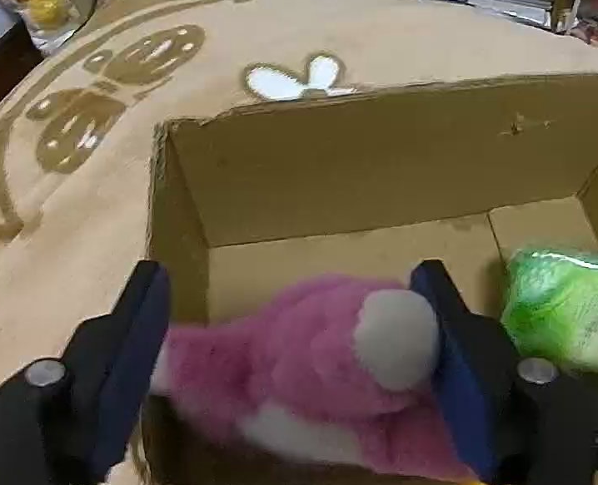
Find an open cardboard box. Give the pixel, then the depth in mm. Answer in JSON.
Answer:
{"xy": [381, 170], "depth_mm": 247}

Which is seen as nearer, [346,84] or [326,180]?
[326,180]

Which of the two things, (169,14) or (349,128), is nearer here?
(349,128)

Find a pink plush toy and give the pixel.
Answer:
(297,370)

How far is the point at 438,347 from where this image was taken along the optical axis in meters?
0.101

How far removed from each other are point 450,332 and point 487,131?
165mm

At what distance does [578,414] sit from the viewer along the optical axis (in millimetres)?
70

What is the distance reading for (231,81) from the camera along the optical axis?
38.8 cm

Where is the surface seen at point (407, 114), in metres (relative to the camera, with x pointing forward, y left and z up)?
(0.216, -0.048, 0.055)

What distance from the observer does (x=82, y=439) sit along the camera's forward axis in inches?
2.80

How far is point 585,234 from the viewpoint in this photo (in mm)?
290

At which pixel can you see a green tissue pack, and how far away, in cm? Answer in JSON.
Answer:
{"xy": [572, 311], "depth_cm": 21.8}

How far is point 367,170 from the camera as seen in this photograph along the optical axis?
24.7cm

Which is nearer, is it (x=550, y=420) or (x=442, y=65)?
(x=550, y=420)

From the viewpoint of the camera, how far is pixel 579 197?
299mm

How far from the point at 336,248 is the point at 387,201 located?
4.1 cm

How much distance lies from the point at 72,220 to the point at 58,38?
92.7 centimetres

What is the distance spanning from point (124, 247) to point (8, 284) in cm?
8.0

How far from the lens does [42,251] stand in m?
0.296

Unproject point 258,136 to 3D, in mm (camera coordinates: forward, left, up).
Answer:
(215, 17, 45)
